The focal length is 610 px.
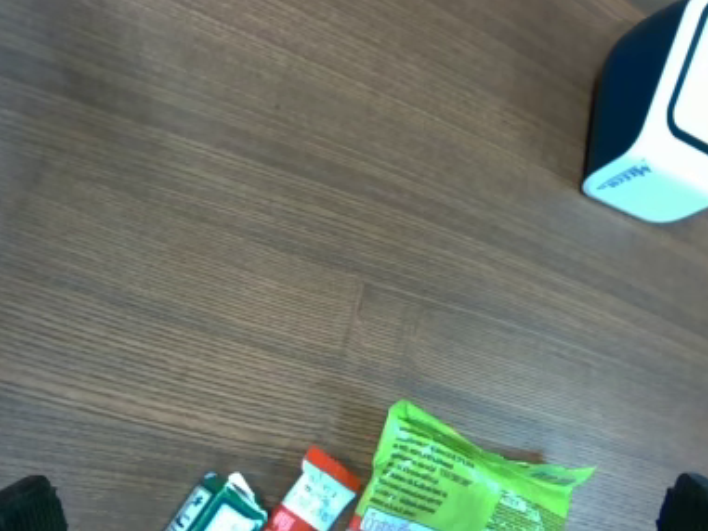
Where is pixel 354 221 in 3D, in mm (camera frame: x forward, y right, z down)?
(333, 0, -23)

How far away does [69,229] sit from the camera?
0.895ft

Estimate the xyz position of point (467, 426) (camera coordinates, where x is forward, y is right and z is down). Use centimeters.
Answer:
(34.0, 6.5, 9.2)

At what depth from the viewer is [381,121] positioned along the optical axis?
351 mm

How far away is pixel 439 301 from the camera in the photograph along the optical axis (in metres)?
0.35

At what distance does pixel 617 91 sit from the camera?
39.4 centimetres

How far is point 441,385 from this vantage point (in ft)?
1.11

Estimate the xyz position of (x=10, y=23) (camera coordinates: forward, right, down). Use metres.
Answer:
(0.278, -0.155, -0.109)

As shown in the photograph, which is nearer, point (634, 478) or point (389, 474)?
point (389, 474)

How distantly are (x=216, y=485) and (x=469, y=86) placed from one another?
0.28 meters

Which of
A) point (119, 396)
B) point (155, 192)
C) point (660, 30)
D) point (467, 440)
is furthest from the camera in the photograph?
point (660, 30)

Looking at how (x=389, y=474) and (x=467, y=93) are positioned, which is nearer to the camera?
(x=389, y=474)

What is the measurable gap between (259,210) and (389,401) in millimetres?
122

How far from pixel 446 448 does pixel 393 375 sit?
48 millimetres

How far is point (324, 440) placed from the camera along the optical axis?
0.30m

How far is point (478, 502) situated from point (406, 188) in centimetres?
17.7

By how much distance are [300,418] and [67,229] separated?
0.14 metres

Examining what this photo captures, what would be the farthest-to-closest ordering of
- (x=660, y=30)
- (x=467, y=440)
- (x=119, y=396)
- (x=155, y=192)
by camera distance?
(x=660, y=30) > (x=467, y=440) > (x=155, y=192) > (x=119, y=396)

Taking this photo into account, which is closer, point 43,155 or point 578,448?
point 43,155

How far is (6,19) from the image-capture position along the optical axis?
0.28 m

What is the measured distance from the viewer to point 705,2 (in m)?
0.35

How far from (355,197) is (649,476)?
27.1 cm

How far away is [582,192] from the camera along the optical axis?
408mm
